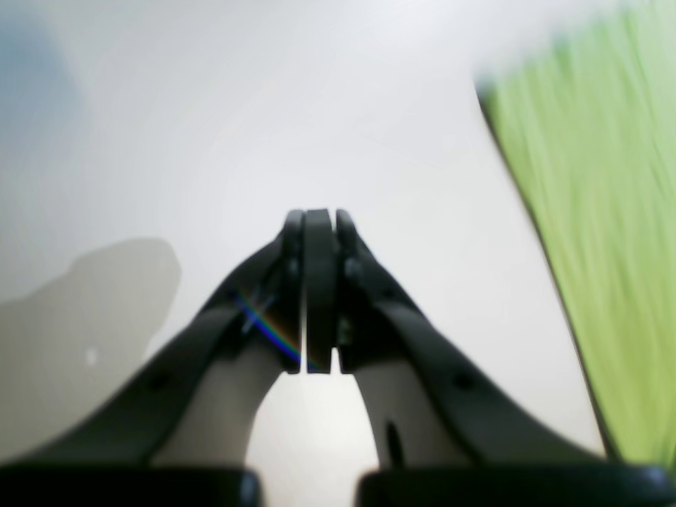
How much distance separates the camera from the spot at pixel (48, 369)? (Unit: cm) 14.8 centimetres
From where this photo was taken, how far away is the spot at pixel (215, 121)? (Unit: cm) 17.5 centimetres
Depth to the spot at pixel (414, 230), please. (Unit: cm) 23.0 centimetres
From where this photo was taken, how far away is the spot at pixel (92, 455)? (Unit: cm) 4.8 centimetres
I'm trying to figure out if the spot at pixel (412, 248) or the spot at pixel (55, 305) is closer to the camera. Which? The spot at pixel (55, 305)
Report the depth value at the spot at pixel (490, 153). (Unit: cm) 25.9 centimetres
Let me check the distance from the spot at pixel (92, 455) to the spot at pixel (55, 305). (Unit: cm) 13.0 centimetres
